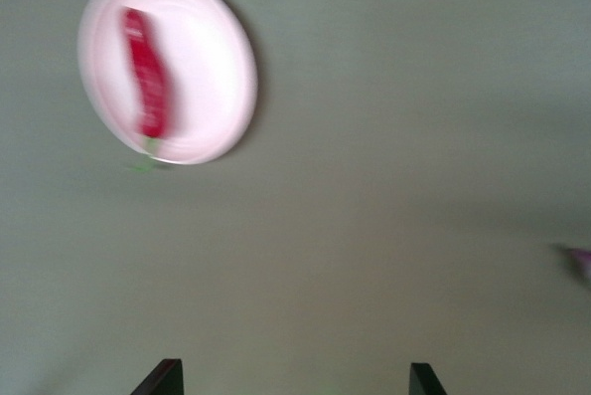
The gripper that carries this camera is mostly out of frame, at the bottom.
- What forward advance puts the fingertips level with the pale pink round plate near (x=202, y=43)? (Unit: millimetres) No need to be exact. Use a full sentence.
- The approach-axis offset between the TCP and the pale pink round plate is 280 millimeters.
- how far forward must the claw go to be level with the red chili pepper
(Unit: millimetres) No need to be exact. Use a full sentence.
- The gripper's remaining advance to be level with the red chili pepper is 272 millimeters.
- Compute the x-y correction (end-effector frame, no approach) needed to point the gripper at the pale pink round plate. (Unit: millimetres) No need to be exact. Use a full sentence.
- Depth aside, aligning with the pale pink round plate needs a move of 121 millimeters left and 254 millimeters up.
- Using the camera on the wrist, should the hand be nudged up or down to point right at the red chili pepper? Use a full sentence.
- In this camera frame, the fingers aim at the red chili pepper once they move up.
